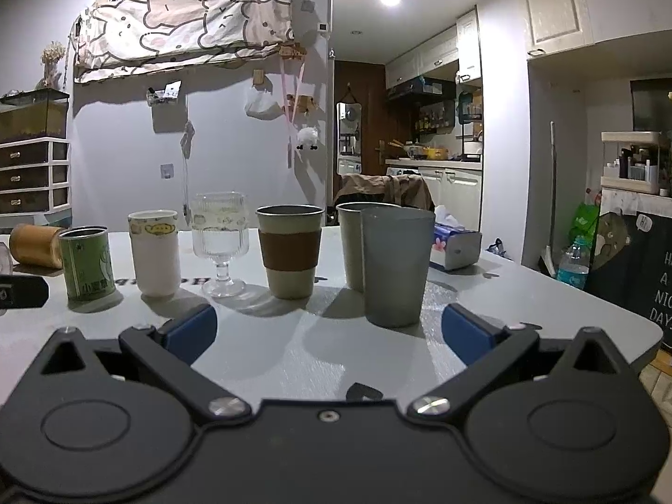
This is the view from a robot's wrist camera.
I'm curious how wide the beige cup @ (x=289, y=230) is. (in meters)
0.064 m.
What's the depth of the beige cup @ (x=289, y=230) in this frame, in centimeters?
37.2 cm.
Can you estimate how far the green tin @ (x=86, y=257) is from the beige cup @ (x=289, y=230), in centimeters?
25.1 cm.
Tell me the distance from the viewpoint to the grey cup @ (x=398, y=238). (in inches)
12.0 in.
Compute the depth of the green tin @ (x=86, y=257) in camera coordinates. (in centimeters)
33.7 cm.
